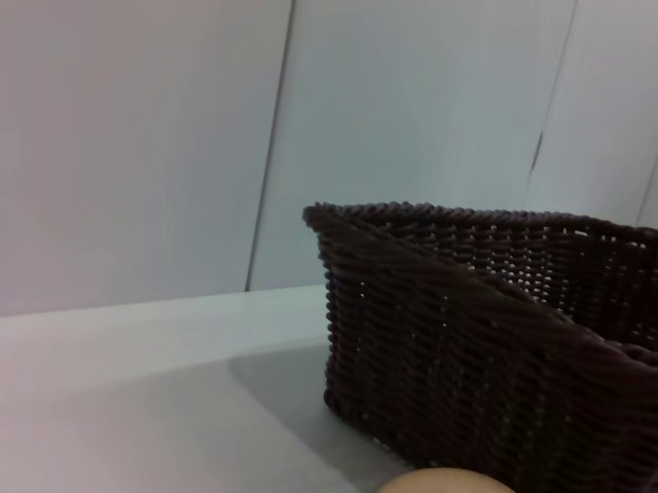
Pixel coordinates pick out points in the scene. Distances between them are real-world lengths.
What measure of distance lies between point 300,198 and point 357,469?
0.808 feet

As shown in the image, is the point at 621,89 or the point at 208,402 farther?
the point at 621,89

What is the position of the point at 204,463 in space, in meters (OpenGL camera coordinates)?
(-0.058, -0.106, -0.312)

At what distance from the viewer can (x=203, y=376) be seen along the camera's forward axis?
15.31 inches

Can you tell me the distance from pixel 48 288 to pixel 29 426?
128 mm

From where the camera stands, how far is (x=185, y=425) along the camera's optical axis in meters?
0.34

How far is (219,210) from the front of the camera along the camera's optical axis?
0.48 meters

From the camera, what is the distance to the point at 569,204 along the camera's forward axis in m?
0.79

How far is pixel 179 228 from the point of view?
462mm

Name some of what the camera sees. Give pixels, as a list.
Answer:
- pastry (442, 483)

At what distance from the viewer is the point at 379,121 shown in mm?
537

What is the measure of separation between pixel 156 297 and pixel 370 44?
10.17 inches

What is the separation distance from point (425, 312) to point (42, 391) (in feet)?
0.69

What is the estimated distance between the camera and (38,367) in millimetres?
363

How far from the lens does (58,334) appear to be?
0.40 m

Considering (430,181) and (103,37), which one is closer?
(103,37)

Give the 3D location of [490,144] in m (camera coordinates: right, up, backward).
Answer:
(0.173, 0.108, -0.646)

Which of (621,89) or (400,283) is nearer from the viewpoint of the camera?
(400,283)
